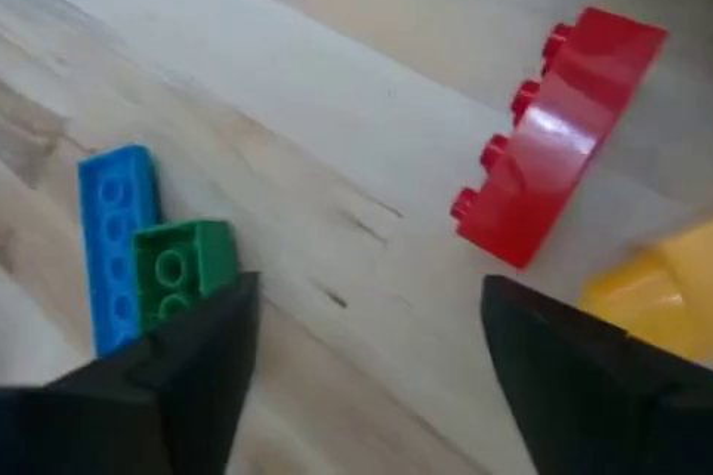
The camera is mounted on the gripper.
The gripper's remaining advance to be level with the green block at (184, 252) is 59 mm.
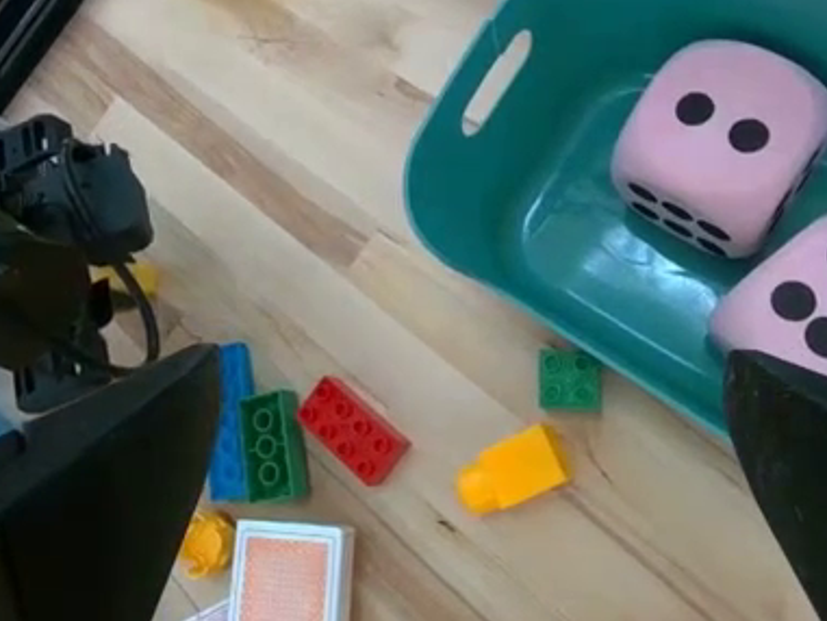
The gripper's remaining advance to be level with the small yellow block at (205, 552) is 244 mm.
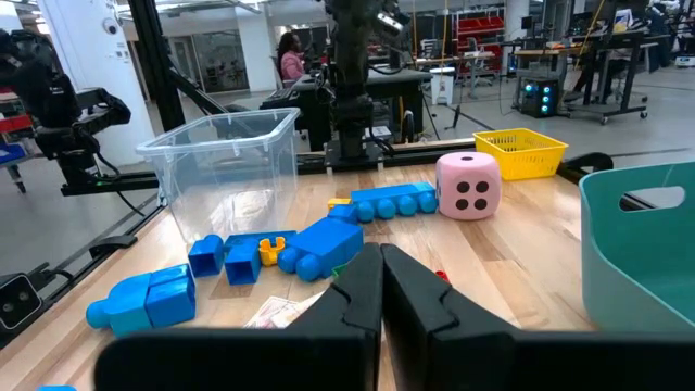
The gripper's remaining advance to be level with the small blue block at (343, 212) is 357 mm.
